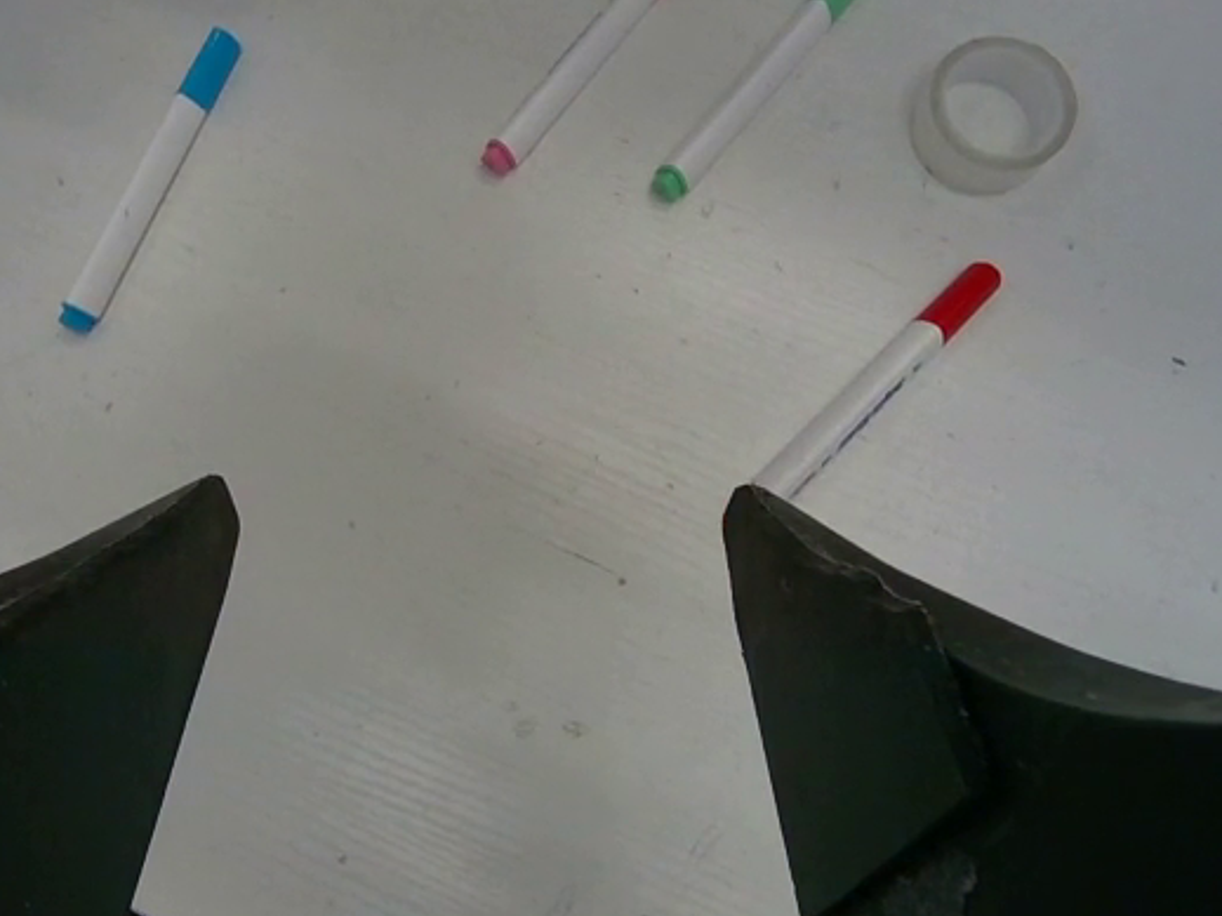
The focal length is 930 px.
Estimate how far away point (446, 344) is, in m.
0.318
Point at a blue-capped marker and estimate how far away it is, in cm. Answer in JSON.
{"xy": [215, 62], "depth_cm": 33.8}
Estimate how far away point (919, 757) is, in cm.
8.1
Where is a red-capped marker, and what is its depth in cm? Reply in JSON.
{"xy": [917, 344], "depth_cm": 30.2}
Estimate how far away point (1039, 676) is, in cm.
7.5
